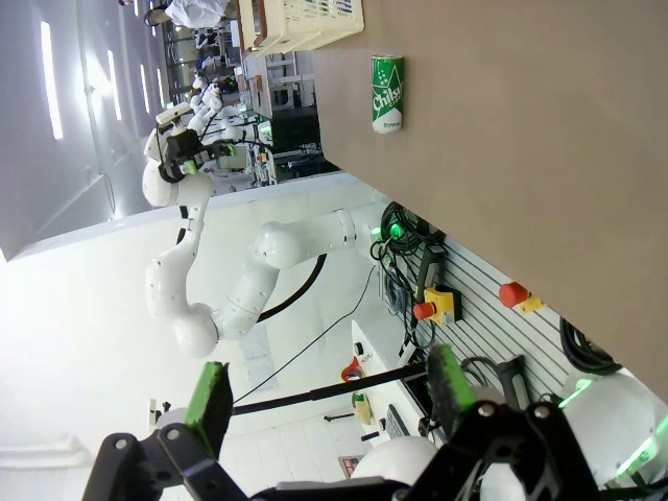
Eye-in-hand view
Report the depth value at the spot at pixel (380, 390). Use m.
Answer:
1.20
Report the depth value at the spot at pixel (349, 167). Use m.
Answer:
0.93
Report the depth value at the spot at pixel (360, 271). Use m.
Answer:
2.26
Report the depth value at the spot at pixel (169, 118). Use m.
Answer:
0.74
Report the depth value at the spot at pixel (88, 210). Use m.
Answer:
2.95
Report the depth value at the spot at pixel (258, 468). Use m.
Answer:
2.37
